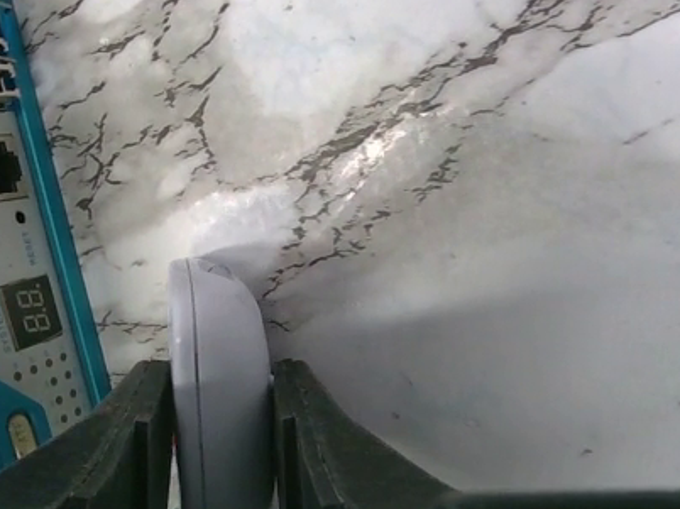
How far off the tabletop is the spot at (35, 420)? 0.028 m
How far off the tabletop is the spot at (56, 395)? 0.018 m
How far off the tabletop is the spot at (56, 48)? 0.000 m
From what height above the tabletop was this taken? 0.130 m
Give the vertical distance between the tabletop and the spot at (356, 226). 0.000 m
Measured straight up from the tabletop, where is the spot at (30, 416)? 0.029 m
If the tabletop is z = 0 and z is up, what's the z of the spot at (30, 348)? 0.022 m
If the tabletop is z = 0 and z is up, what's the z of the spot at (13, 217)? 0.016 m
